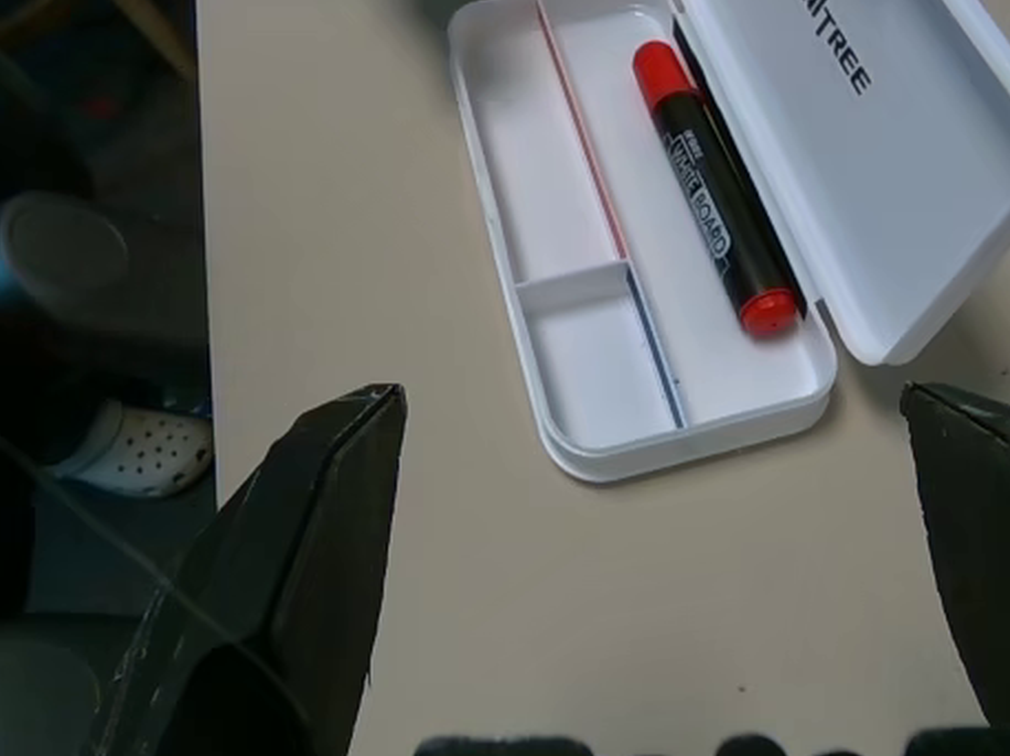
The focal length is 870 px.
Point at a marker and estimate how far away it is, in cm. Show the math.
Position in the image: (715, 203)
Opposite edges: (686, 200), (740, 176)
Size in pixels = √((740 − 686)² + (200 − 176)²) = 59 px
Actual size ≈ 1.8 cm
Distance = focal length × actual size ÷ size in pixels = 870 × 1.8 ÷ 59 = 26.5 cm
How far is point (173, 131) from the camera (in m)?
1.273
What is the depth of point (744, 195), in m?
0.269
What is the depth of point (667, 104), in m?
0.291
